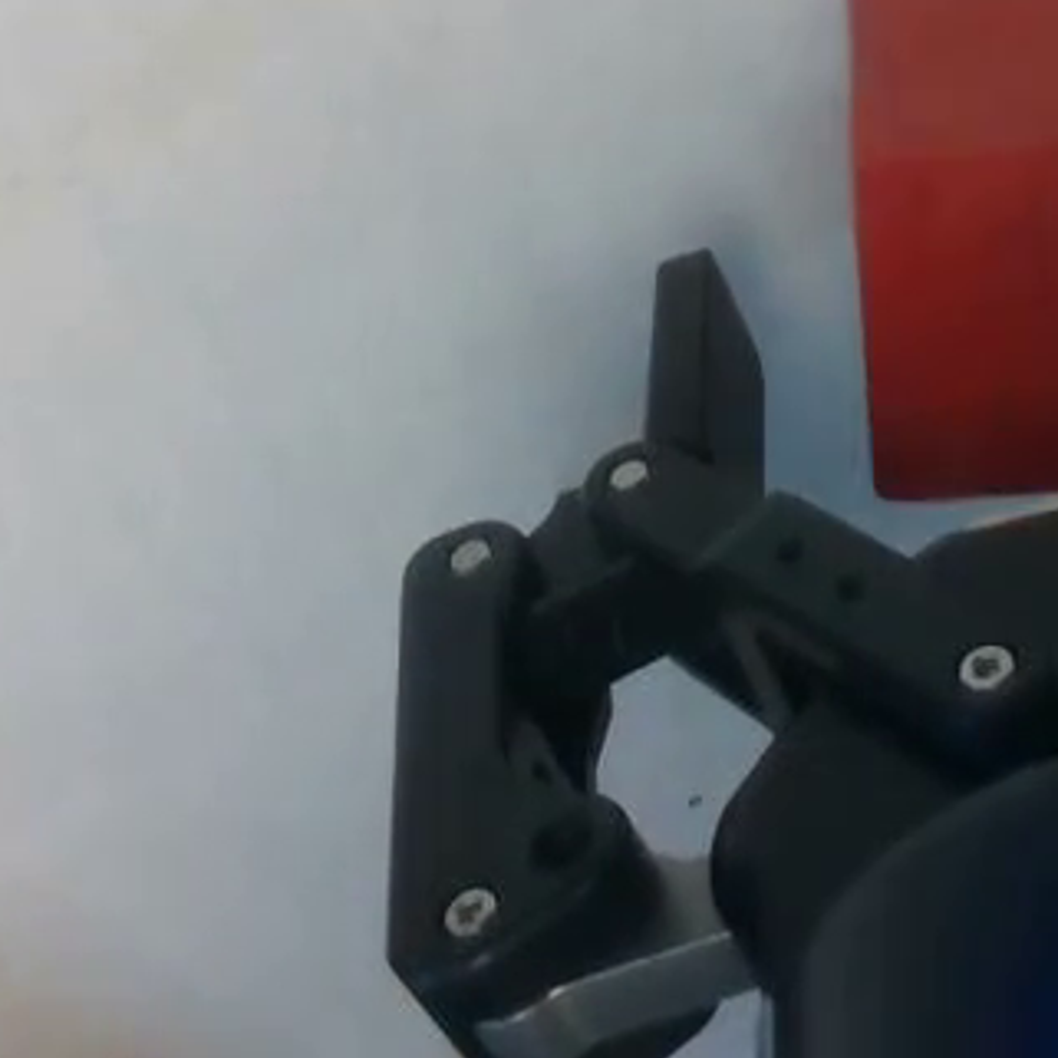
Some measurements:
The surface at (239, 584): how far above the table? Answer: About 0.0 cm
